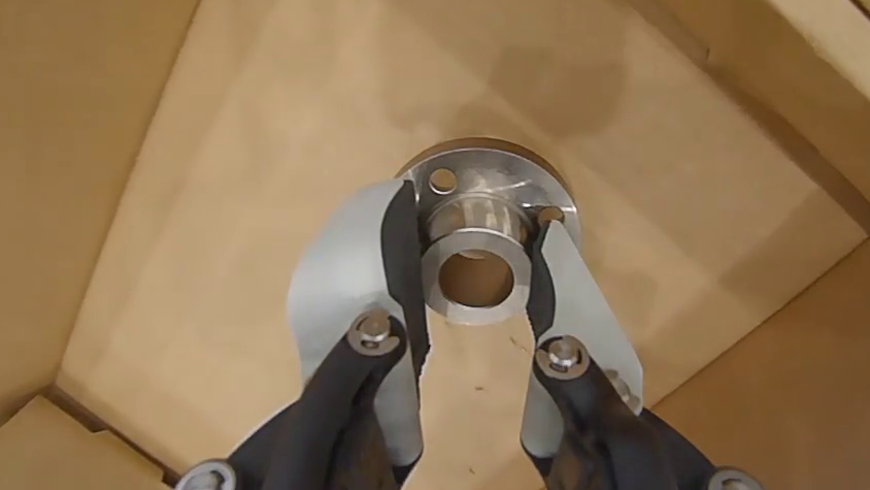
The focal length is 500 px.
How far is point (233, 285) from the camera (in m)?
0.191
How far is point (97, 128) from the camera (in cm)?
15.6
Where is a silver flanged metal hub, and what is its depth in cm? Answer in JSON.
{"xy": [483, 194], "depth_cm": 12.5}
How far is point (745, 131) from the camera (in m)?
0.134
